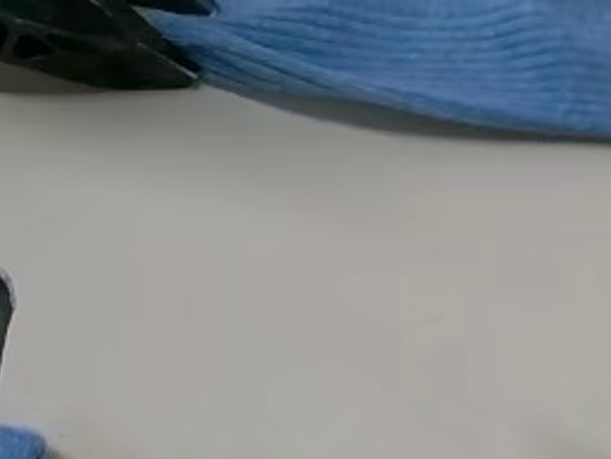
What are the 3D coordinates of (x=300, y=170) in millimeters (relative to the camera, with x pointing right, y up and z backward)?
(-1, 12, -192)

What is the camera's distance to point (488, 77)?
0.689ft

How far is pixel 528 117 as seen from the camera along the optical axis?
0.663 feet

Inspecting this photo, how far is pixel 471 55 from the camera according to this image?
0.21m

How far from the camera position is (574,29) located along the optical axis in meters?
0.22

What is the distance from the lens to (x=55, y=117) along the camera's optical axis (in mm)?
196

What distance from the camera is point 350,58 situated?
21.2 cm

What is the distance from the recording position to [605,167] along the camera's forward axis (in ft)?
0.65

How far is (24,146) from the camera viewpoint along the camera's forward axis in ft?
0.62

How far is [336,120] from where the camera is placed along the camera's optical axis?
202 mm
